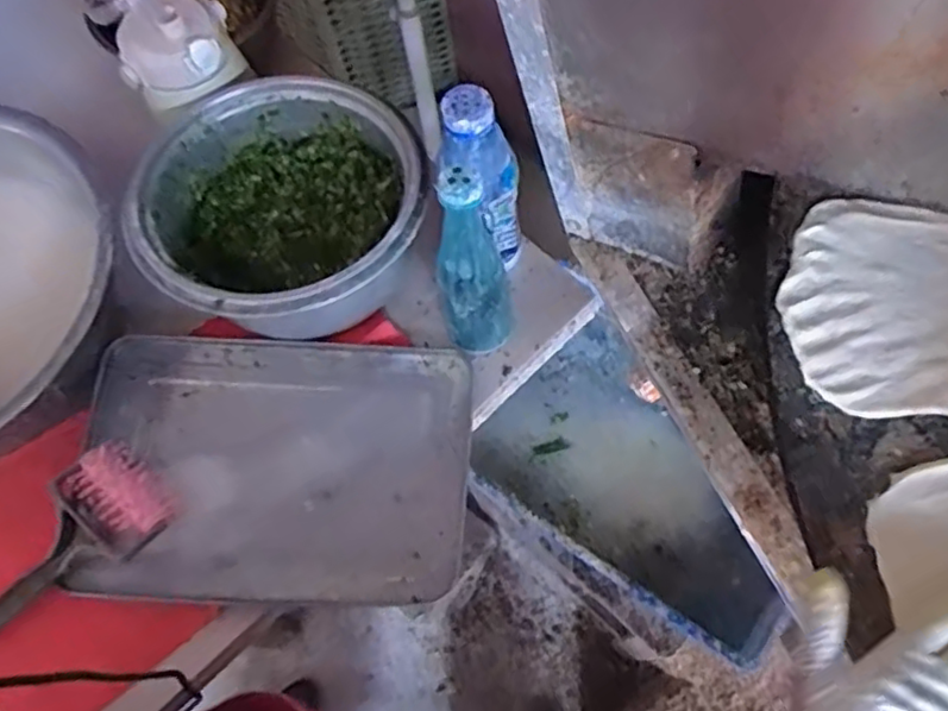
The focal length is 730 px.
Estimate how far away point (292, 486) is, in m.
0.636
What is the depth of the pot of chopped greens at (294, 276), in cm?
69.1
